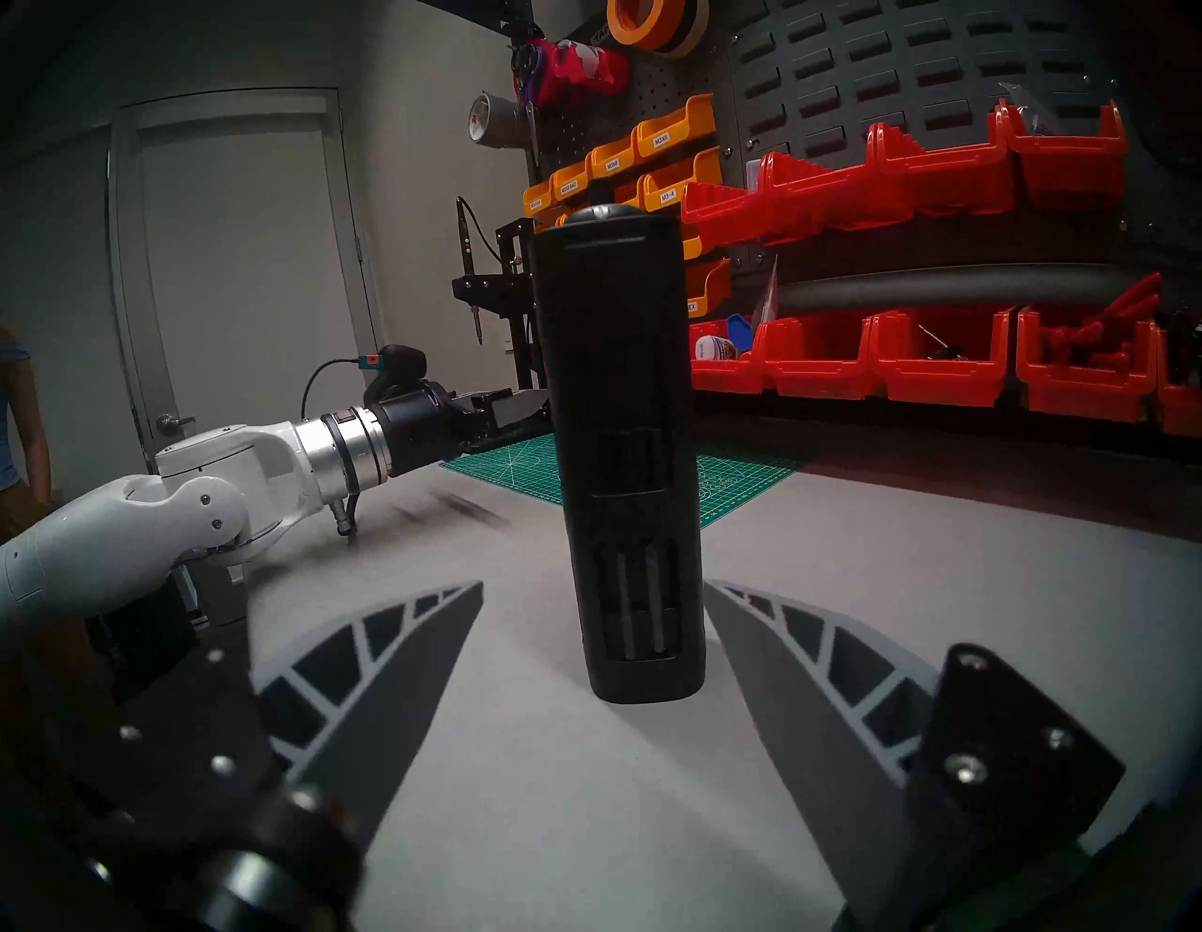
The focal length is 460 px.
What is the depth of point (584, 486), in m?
0.175
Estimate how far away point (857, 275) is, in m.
0.509
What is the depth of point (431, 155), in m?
1.404
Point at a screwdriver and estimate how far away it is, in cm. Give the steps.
Pixel: (618, 391)
Edge pixels: (557, 464), (693, 446)
Size in the image = sqrt((693 - 557)^2 + (464 - 446)^2) = 137 px
True size: about 5.2 cm
Distance = focal length * true size / size in the image = 460 * 5.2 / 137 = 17.5 cm
